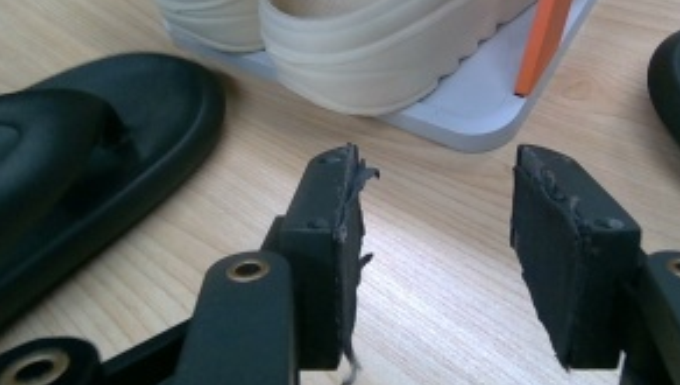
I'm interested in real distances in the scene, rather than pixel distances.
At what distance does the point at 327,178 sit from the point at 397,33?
0.132 metres

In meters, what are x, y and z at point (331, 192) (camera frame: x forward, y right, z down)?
(0.086, -0.001, 0.000)

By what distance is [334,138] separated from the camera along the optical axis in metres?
0.253

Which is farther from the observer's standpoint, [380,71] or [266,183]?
[266,183]

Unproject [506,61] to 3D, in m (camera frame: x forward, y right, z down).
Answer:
(0.236, 0.081, -0.064)

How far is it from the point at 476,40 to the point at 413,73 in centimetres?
4.4

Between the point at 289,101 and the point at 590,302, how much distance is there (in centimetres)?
22.3

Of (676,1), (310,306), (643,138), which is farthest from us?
(676,1)

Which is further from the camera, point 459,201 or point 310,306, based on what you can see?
point 459,201

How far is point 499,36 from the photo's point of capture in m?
0.248

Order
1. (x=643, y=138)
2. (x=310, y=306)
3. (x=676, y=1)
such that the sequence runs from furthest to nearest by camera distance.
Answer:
(x=676, y=1) → (x=643, y=138) → (x=310, y=306)

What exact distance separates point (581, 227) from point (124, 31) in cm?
35.9

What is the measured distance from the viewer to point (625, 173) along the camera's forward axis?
0.199 m

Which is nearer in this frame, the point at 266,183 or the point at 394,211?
the point at 394,211

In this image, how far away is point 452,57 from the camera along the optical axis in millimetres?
231

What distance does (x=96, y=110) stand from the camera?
0.771 feet

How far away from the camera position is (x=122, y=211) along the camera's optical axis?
0.241m

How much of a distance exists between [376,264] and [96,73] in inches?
7.84

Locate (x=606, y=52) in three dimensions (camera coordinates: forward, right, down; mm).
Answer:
(239, 135, -71)

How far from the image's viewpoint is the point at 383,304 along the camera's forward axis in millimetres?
197

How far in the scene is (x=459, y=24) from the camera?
0.221 m

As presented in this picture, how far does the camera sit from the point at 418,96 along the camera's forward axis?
0.755 ft

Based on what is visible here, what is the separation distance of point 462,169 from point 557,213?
0.485 feet
